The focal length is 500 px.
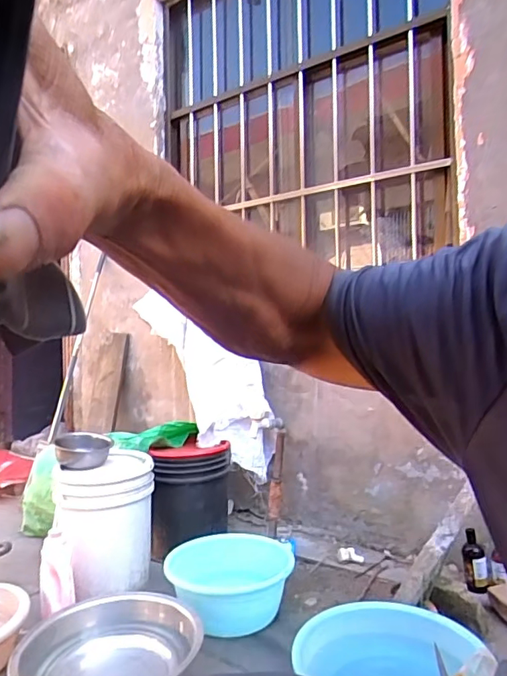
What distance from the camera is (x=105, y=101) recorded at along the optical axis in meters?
2.440

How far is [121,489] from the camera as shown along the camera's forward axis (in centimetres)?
145.3

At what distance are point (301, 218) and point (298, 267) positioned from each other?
6.005ft

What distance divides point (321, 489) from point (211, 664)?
32.37 inches

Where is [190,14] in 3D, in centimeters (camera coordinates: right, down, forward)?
(-26.2, -135.0, 208.2)

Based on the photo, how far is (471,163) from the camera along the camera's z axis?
1434 millimetres

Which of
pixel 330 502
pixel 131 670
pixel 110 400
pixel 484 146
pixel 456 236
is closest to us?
pixel 131 670

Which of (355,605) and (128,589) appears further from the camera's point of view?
(128,589)

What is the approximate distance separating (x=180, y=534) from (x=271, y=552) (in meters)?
0.414

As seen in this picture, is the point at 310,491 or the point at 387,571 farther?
the point at 310,491

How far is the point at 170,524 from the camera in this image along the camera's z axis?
168.9cm

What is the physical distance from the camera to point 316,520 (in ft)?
6.083

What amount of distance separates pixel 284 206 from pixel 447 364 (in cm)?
183.5

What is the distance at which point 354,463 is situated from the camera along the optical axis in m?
1.740

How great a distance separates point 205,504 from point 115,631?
0.569 m

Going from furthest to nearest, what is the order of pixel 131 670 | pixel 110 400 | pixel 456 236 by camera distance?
1. pixel 110 400
2. pixel 456 236
3. pixel 131 670

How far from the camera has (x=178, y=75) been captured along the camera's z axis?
2.343m

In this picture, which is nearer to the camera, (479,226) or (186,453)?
(479,226)

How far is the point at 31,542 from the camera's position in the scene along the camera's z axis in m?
1.887

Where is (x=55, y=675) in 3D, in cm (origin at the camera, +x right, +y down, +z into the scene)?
(-41.2, 70.5, 104.2)

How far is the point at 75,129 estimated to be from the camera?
0.152m

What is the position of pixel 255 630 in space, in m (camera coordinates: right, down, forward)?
(0.006, 0.739, 1.259)

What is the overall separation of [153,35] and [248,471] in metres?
1.927
